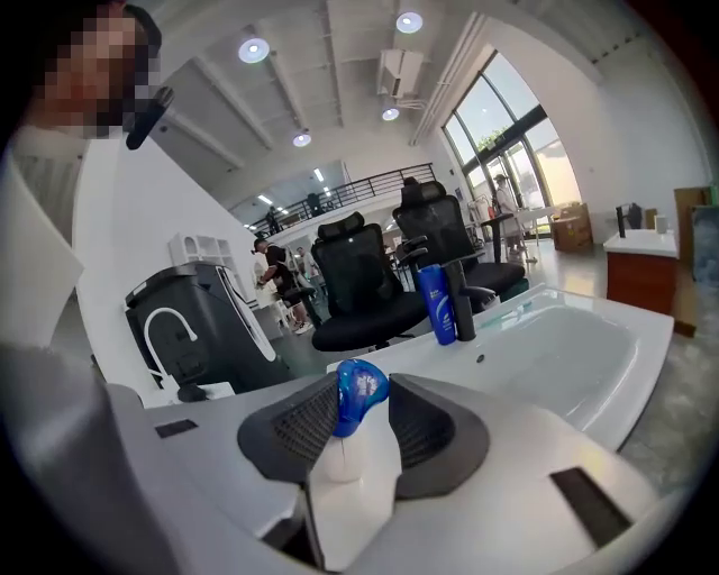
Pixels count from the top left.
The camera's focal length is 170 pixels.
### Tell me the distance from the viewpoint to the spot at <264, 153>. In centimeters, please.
roughly 442.2 cm

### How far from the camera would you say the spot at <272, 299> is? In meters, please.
roughly 2.335 m

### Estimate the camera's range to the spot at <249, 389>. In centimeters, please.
roughly 74.3 cm

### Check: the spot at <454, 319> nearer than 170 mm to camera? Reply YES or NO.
NO

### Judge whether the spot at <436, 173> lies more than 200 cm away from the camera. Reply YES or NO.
YES

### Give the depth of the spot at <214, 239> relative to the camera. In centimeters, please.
roughly 203.4 cm

